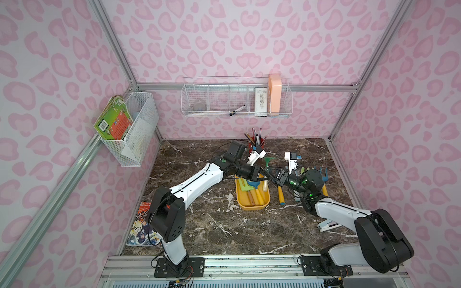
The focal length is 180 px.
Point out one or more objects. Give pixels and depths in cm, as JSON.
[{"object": "green red book", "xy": [114, 122], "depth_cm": 73.4}, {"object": "pink box on shelf", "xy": [274, 79], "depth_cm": 83.6}, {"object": "pen on shelf", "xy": [244, 106], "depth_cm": 100.7}, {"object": "white card on shelf", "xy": [261, 94], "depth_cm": 93.7}]
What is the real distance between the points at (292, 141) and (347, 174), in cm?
38.5
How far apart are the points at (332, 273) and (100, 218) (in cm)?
95.6
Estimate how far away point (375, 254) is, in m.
0.432
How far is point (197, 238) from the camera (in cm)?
82.6
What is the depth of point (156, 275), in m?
0.734
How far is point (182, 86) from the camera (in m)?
0.925
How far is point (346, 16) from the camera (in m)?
0.756
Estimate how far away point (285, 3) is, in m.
0.727
